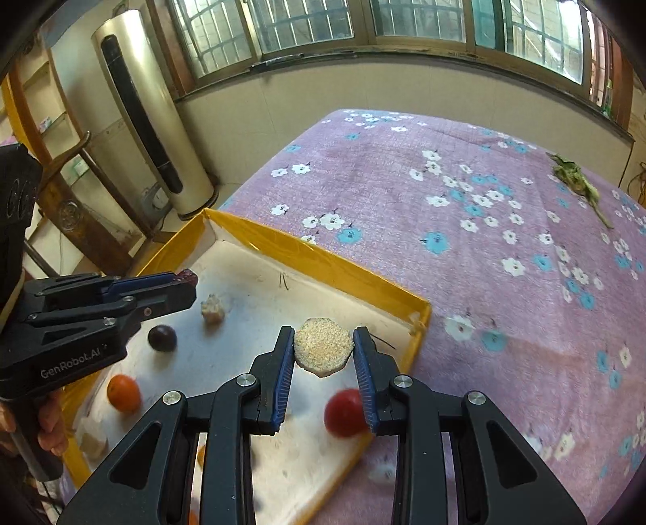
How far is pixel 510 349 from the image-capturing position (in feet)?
0.455

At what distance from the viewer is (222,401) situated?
0.065 meters

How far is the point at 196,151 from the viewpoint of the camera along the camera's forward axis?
1.638 meters

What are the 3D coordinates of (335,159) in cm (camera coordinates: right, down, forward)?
(2.1, -15.4, 32.4)

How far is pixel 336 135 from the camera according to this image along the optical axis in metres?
0.373

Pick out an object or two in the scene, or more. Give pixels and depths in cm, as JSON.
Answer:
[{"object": "dark plum", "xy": [162, 337], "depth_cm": 17.1}, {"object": "orange", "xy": [123, 392], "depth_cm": 13.6}, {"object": "red round fruit", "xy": [343, 412], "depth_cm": 12.1}]

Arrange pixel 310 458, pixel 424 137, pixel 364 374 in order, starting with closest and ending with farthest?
pixel 364 374 < pixel 310 458 < pixel 424 137

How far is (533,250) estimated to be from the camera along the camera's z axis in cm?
18.4

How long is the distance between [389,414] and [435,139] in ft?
1.273

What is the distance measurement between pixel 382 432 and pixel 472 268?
17.5 centimetres

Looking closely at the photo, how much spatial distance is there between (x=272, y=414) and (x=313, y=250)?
0.126m

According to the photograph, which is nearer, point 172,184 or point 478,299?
point 478,299

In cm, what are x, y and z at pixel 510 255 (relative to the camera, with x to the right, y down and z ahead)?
(18.1, -1.3, 18.7)

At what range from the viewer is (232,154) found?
154.8 centimetres

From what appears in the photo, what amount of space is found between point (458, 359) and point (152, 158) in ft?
5.968

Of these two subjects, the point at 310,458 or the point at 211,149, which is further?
the point at 211,149

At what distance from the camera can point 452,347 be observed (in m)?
0.154

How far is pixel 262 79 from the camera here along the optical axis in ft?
3.292
